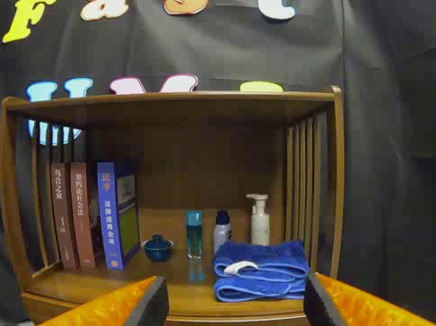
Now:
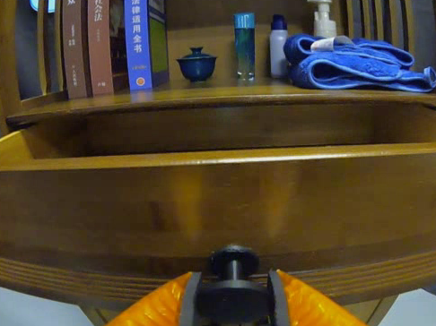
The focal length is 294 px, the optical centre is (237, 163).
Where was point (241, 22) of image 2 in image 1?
[191, 220]
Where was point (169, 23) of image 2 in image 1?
[139, 202]
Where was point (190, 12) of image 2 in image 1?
[156, 192]
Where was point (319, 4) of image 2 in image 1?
[256, 201]
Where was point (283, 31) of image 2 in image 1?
[225, 226]
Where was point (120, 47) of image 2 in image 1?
[99, 235]
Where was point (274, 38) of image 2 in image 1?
[217, 233]
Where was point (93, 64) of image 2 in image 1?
[79, 247]
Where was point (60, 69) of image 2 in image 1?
[55, 245]
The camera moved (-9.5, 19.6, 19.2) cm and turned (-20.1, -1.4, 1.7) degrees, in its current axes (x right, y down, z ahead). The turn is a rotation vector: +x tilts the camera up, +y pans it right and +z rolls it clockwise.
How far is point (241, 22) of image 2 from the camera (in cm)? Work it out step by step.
Match in image 1: (191, 220)
Lens distortion: too large to triangulate
Depth ≈ 45.5 cm
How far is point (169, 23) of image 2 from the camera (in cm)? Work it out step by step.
Match in image 1: (139, 202)
Lens distortion: too large to triangulate
Depth ≈ 54.1 cm
